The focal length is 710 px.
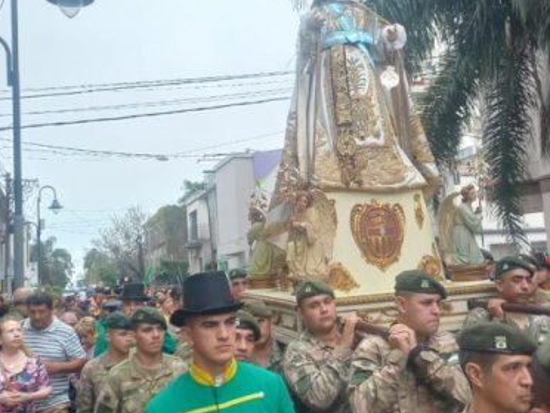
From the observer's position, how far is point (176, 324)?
3095 millimetres

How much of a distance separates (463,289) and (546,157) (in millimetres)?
9919

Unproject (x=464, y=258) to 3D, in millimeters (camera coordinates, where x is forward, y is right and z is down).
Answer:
(7509, 2044, 557)

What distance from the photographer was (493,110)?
12699mm

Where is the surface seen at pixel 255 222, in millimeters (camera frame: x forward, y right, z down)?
(9887, -273, 227)

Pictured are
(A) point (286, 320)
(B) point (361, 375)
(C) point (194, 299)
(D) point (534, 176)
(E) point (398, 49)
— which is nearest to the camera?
(C) point (194, 299)

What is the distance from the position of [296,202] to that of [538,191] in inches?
536

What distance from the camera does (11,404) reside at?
17.8 ft

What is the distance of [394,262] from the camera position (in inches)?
280

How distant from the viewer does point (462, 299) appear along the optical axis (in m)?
6.53

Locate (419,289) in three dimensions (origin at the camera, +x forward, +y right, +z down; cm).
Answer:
(366, 75, 43)

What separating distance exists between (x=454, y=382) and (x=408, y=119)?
5.05 m

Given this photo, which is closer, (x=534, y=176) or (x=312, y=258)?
(x=312, y=258)

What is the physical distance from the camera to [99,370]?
16.6ft

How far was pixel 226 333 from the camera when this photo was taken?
3.00 meters

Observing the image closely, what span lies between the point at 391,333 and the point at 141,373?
1821 millimetres

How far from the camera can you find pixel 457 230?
7.65 meters

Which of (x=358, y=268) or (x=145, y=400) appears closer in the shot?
(x=145, y=400)

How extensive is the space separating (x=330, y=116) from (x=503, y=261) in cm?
317

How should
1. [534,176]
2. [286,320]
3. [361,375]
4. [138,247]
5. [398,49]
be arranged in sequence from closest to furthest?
[361,375]
[286,320]
[398,49]
[534,176]
[138,247]

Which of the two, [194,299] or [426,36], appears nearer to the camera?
[194,299]

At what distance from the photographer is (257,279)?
8.53 m

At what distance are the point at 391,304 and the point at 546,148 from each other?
8592mm
